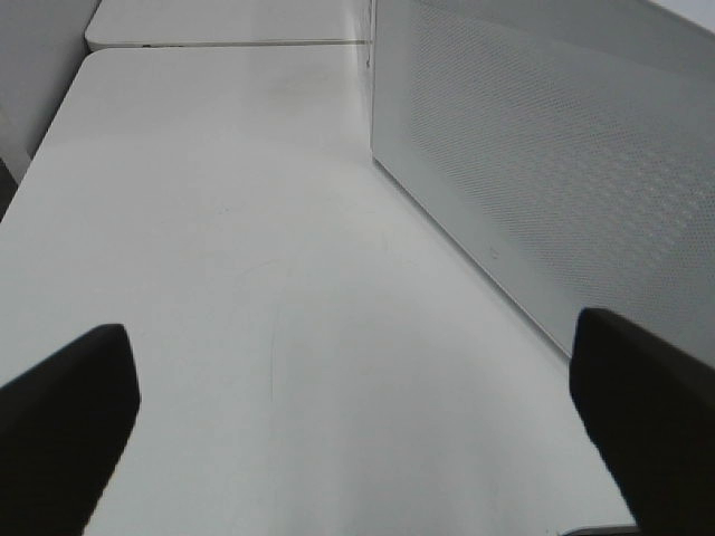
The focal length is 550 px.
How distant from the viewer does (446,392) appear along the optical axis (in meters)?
0.385

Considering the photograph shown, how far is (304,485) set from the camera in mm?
343

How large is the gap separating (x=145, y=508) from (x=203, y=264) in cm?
19.0

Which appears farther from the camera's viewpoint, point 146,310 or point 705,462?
point 146,310

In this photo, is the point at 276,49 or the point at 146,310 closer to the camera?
the point at 146,310

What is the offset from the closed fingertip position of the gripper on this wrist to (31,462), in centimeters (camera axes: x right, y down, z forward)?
(-4.9, 0.2, -3.6)

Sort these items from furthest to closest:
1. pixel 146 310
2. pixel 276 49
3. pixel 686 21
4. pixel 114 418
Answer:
pixel 276 49
pixel 146 310
pixel 686 21
pixel 114 418

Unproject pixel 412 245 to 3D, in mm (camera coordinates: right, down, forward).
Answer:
(50, 1, 477)

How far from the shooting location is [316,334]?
416 millimetres

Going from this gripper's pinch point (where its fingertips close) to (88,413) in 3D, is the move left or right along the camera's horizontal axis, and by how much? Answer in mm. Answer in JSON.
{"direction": "left", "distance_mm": 49}

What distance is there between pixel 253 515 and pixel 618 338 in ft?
0.955

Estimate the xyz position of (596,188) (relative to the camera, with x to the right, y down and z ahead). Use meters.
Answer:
(0.136, -0.031, 0.314)

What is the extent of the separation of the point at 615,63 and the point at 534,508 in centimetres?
25.7

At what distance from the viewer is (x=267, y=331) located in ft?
1.372

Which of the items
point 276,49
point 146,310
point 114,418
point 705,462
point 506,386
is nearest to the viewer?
point 705,462

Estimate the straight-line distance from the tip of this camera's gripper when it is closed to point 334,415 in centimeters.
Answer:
26.7

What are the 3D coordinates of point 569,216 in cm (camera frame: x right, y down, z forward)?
(13.1, -1.7, 34.1)

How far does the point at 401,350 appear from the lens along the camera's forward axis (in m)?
0.408

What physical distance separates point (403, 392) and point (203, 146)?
13.05 inches

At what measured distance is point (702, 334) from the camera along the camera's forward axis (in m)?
0.287

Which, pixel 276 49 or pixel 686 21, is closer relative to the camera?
pixel 686 21

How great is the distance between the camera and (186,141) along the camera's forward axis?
1.876 ft

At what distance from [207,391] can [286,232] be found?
15.7 centimetres

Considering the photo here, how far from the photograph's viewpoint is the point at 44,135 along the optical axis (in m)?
0.596

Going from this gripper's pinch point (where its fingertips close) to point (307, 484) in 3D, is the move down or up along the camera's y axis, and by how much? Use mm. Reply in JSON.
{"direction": "down", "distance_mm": 117}

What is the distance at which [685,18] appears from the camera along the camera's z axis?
0.229 meters

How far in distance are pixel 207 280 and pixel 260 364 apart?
0.093 m
